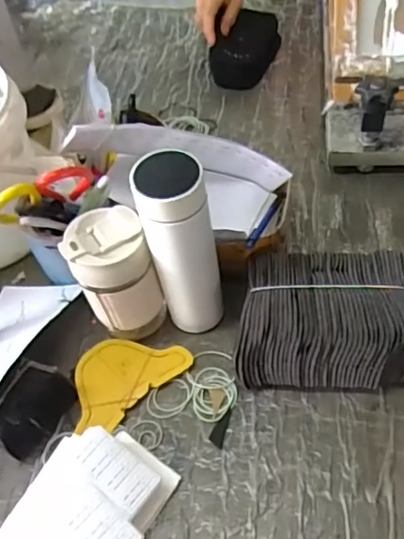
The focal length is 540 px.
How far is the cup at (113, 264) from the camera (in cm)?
58.3
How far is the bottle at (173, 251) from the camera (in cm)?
55.2
